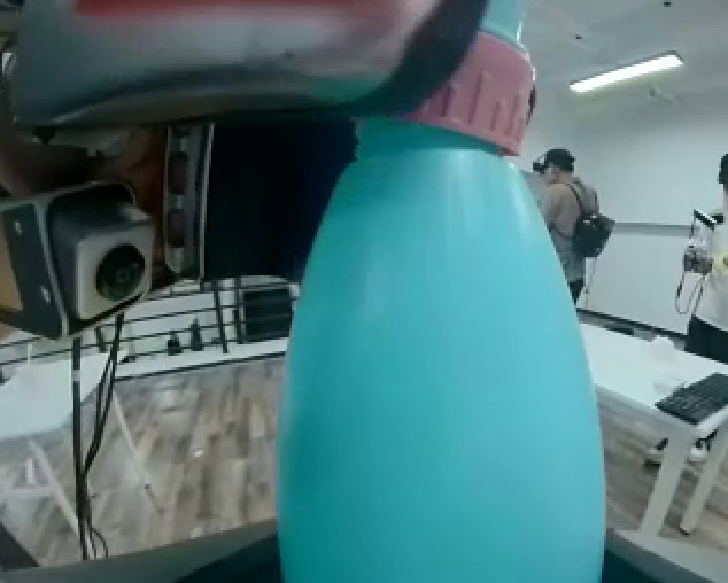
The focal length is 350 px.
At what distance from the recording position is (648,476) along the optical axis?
1321mm

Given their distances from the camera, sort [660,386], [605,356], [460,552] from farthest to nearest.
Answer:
1. [605,356]
2. [660,386]
3. [460,552]

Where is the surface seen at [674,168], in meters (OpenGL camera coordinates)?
(4.030, 1.878, -3.475)

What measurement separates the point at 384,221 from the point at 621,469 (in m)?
2.22

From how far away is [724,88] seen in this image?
8.589ft

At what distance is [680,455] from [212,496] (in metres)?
2.15

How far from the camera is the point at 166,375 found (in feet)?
12.35

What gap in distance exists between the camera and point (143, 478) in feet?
6.19

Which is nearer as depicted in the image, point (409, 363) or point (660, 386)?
point (409, 363)

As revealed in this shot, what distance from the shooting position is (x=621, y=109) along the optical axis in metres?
4.14

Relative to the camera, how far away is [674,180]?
11.487 feet

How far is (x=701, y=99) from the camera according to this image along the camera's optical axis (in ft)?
9.65

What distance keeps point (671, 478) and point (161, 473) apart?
2.59m

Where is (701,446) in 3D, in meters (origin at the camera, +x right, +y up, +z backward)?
(2.005, -0.898, -1.323)

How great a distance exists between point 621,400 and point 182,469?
94.36 inches

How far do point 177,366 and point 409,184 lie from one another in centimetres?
444.7

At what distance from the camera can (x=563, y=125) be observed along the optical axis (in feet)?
15.94

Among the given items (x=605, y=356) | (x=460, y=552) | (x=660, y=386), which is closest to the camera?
(x=460, y=552)

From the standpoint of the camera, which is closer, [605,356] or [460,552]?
[460,552]

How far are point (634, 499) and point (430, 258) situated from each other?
79.43 inches

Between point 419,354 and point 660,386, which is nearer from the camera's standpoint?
point 419,354

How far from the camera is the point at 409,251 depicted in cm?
7.9

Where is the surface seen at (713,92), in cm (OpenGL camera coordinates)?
(411.3, 278.9, -276.9)
